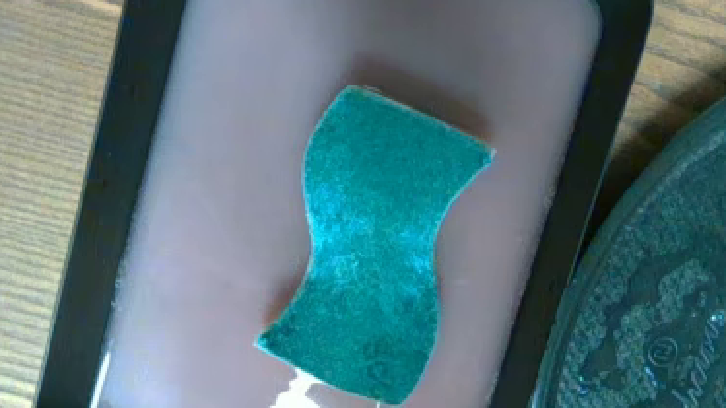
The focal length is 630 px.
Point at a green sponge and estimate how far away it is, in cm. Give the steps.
Pixel: (395, 164)
Endpoints: (328, 383), (412, 110)
Apparent size = √((412 − 328)² + (383 − 110)²) = 286 px
True size ≈ 11.7 cm
Distance = focal length × true size ÷ apparent size = 630 × 11.7 ÷ 286 = 25.8 cm
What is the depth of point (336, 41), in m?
0.27
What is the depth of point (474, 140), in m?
0.25
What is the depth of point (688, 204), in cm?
28.1
